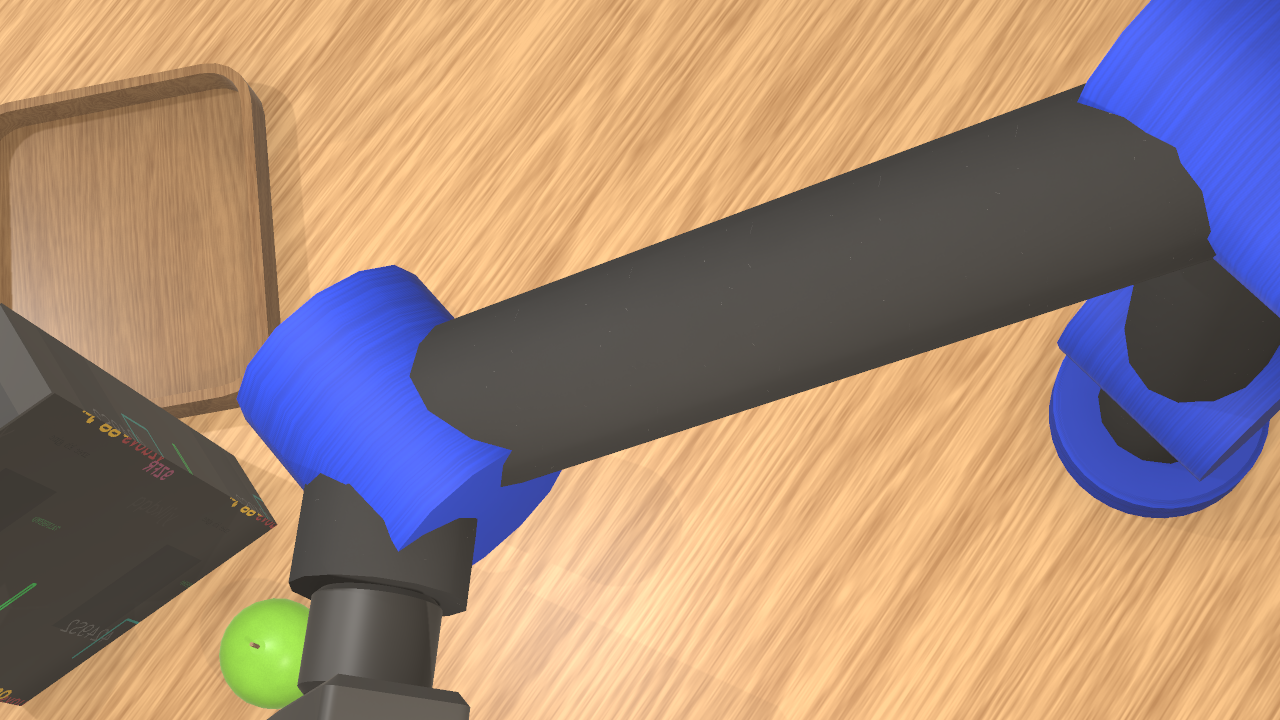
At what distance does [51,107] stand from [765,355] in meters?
0.735

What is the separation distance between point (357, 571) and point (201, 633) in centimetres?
45.7

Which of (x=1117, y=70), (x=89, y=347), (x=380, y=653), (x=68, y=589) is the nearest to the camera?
(x=1117, y=70)

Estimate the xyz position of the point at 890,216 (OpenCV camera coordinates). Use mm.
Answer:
(87, -50, 581)

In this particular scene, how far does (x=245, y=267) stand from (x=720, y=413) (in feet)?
1.895

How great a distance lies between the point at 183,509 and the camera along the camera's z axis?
96.7 cm

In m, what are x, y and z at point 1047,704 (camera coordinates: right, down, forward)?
(0.235, 0.199, 0.970)

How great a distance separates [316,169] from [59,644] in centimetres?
35.1

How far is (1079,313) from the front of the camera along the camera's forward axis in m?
0.865

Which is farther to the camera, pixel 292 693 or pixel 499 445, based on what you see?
pixel 292 693

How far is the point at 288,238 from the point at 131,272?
10.9 cm

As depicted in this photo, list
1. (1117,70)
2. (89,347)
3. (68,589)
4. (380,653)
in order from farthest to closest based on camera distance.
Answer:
1. (89,347)
2. (68,589)
3. (380,653)
4. (1117,70)

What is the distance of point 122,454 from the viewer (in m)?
0.870

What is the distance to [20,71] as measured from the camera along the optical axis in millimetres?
1197

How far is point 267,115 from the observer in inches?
45.59

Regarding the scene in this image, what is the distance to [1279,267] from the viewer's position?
53.5 cm

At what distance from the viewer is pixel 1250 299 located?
0.646 metres

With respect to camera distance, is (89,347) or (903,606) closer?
(903,606)

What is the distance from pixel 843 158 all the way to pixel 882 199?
0.512 m

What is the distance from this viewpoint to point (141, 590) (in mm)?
1023

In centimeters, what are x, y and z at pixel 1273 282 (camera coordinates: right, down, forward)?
(20.4, -2.5, 54.1)

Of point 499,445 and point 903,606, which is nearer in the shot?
point 499,445

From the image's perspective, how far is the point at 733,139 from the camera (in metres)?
1.104
